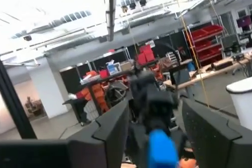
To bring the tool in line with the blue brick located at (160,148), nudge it right.
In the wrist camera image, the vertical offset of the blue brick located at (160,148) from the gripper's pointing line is 10.8 cm down.
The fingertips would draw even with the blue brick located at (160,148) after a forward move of 7.5 cm.
